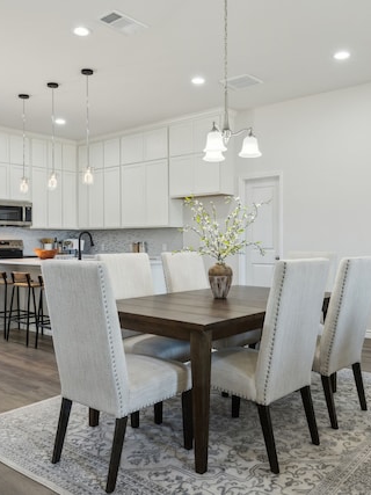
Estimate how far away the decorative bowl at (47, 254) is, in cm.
538.3
